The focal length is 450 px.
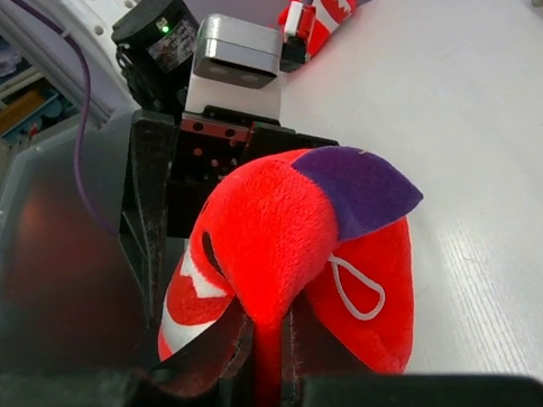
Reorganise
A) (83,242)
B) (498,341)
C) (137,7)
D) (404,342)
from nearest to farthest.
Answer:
(404,342)
(137,7)
(498,341)
(83,242)

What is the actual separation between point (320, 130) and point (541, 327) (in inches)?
15.00

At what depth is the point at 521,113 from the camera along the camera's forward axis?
50.9 cm

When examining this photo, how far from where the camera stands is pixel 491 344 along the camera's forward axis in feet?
1.253

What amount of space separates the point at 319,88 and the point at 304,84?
0.032 metres

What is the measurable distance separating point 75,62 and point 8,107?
5.911 ft

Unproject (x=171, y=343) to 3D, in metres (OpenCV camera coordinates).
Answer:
(-0.038, 0.053, 0.165)

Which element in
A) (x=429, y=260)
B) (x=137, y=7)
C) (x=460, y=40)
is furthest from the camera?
(x=460, y=40)

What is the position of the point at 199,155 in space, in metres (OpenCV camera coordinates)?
(-0.047, -0.031, 0.298)

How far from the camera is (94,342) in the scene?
593 millimetres

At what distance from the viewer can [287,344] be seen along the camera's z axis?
0.089 m

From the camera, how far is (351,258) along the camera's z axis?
166 millimetres

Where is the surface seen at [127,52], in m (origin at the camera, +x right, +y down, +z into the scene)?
(-0.097, -0.102, 0.311)

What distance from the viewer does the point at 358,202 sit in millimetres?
141

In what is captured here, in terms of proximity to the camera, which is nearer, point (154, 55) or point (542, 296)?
point (154, 55)

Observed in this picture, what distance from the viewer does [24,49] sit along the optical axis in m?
0.759

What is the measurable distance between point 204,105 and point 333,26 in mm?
523

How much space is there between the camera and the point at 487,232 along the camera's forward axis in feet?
1.460

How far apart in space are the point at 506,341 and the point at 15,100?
2625 mm

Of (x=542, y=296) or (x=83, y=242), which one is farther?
(x=83, y=242)

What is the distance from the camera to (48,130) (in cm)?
102.3

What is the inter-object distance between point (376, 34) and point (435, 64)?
13.5 centimetres

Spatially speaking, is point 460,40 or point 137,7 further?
point 460,40
